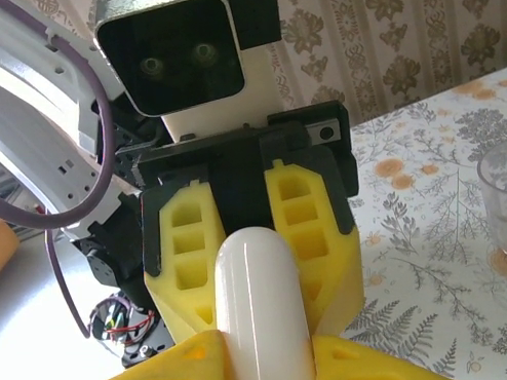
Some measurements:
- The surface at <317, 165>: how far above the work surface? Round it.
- approx. 26 centimetres
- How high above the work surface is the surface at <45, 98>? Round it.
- approx. 29 centimetres
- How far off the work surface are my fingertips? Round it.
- approx. 26 centimetres
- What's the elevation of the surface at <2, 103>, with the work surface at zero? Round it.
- approx. 29 centimetres
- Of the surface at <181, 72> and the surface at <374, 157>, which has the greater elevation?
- the surface at <181, 72>
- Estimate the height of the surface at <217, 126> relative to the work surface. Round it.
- approx. 27 centimetres
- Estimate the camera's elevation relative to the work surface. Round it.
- approx. 34 centimetres
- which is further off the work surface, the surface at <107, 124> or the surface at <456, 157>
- the surface at <107, 124>
